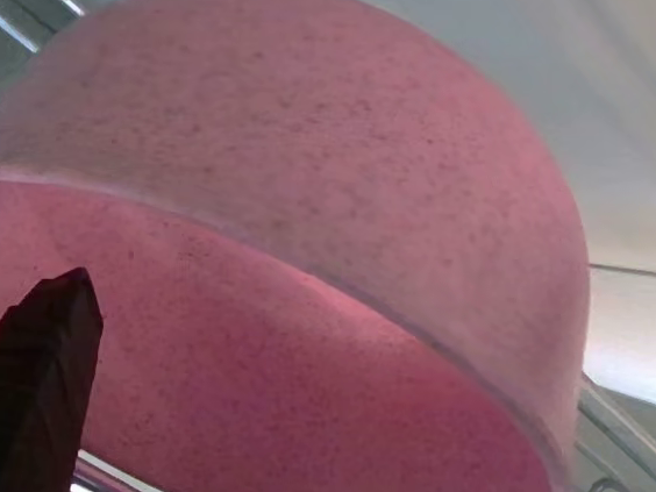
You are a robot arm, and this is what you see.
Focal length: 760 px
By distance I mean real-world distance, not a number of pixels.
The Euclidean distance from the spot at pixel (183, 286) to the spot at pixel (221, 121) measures 3.6 inches.
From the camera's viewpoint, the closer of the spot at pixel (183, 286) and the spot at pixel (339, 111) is the spot at pixel (339, 111).
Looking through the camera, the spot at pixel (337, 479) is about 6.1 inches away.
